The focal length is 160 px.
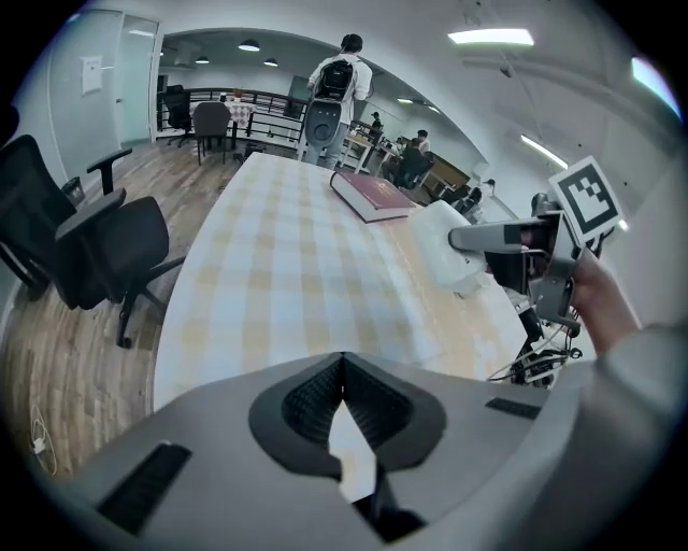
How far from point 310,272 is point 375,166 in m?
4.591

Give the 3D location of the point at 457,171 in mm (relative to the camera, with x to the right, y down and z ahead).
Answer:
(3492, -3184, 3911)

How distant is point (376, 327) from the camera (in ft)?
0.745

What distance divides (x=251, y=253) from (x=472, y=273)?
0.960 feet

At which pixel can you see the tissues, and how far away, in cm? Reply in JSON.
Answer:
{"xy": [446, 244], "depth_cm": 17.2}

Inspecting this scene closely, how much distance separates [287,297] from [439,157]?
6.205m

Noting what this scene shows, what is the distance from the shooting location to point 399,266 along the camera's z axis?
34.6 cm

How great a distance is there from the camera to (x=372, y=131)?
2.869 m

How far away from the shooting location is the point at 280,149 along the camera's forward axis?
2527 millimetres

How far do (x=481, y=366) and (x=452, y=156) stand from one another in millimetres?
6224

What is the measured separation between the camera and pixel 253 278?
0.195 m

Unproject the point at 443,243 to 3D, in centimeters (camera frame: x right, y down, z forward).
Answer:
(11.7, -3.7, 17.3)

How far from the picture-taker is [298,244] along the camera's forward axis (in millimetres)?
263

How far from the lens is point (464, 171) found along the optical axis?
3.859 metres

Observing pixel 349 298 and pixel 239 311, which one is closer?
pixel 239 311

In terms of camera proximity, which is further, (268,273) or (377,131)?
(377,131)

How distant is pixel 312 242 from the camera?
0.917 ft

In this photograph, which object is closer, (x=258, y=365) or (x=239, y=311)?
(x=258, y=365)
